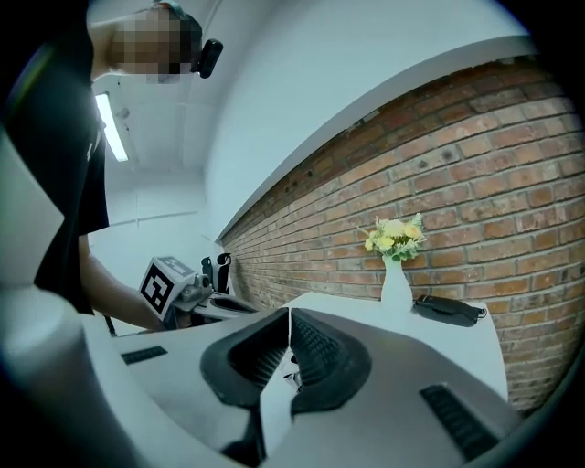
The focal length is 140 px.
How far from the point at x=416, y=171 is the vase @ x=396, y=287? Roughly is fine.
363 millimetres.
What's the 3D distance the point at x=384, y=143 to the point at x=232, y=117? Roughly is fine.
1335 millimetres.
Estimate the camera's range to the vase @ x=396, y=287. Roughly is fine.
347 millimetres.
Could you work out the distance between the point at x=322, y=279 and the point at x=270, y=359? Roughly is fine.
658 millimetres.
Please estimate how far the point at x=168, y=241 lies from the point at x=353, y=228. Roughly is fine.
2945 millimetres.
Let me know the depth of the point at x=416, y=171. Roughly is fine.
321 millimetres.
What's the range from the camera to the point at x=270, y=359? Roughly is fine.
76 millimetres.
In terms of distance from the camera, does the point at x=353, y=228 exceed the point at x=168, y=241?
No.
